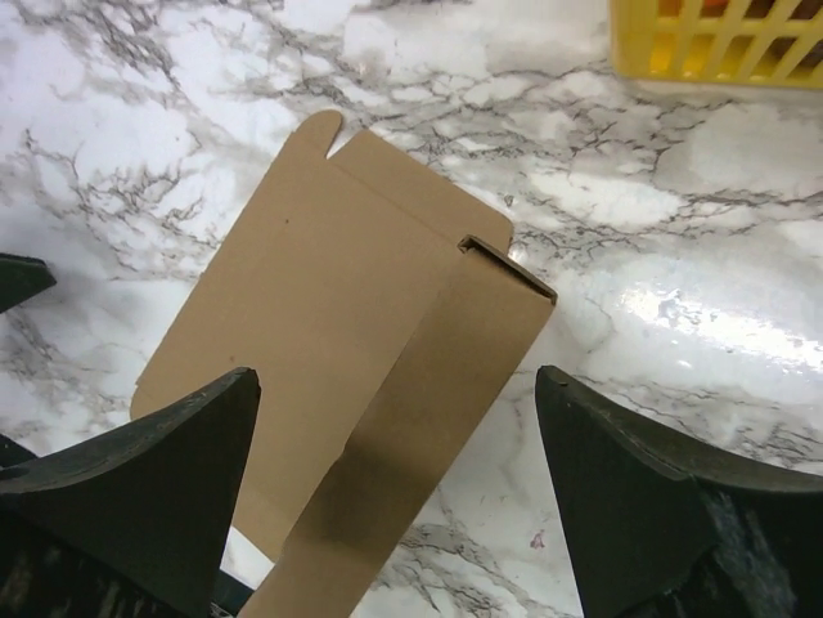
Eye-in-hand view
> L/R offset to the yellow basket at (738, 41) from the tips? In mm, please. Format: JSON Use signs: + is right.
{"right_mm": 139}
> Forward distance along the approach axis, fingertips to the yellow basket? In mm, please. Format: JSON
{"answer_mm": 133}
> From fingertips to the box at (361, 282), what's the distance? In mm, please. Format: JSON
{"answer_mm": 156}
